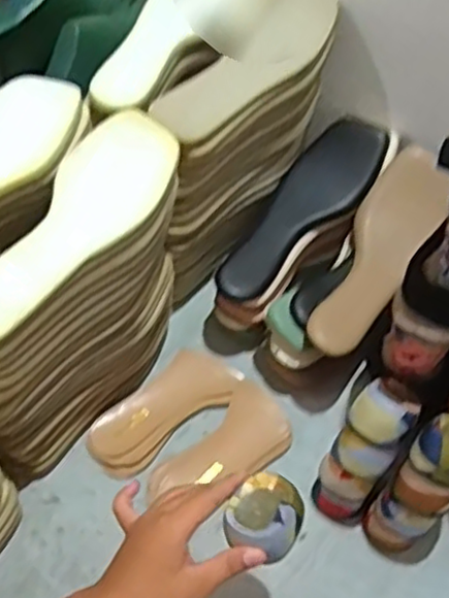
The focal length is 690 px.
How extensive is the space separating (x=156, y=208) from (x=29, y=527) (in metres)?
0.315

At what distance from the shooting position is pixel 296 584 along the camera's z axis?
1.967ft

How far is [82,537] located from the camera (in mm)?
606

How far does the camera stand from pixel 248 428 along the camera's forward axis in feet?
2.222

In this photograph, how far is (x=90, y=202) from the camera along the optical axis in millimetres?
527

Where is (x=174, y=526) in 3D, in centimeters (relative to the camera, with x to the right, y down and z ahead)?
(-3.4, 15.6, 44.9)

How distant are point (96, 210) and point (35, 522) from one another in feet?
0.979

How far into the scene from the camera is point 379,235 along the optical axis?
0.719 m

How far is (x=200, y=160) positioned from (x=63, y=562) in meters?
0.379

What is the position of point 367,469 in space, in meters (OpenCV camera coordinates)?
(0.121, 0.148, 0.583)

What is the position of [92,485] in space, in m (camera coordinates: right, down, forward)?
(-0.129, 0.182, 0.638)

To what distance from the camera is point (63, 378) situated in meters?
0.575

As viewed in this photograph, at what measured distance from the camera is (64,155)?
1.848 feet

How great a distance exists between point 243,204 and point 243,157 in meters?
0.065

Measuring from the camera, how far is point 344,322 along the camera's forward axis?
2.190 ft

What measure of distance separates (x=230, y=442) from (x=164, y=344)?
145 millimetres

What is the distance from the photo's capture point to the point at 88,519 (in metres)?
0.617

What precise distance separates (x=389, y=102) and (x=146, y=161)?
0.987 feet
